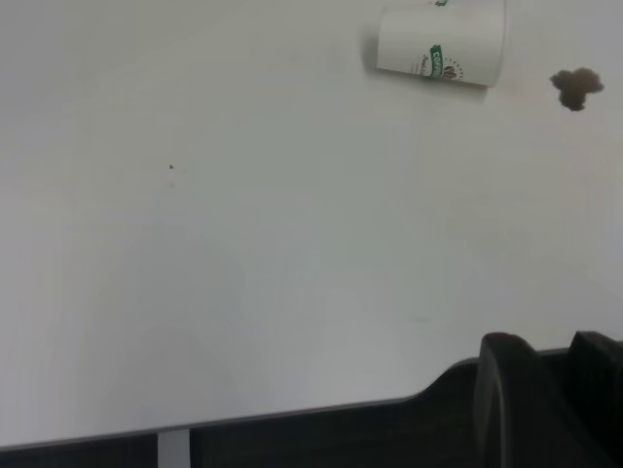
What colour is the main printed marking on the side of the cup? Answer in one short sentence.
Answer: The main printed marking is green.
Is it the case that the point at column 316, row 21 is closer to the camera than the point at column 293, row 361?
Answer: no
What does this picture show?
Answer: A white paper cup lies on its side on a white tabletop near a small brown spill, with dark gripper parts in the lower right corner.
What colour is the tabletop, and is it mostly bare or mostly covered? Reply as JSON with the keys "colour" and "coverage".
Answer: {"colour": "white", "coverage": "mostly bare"}
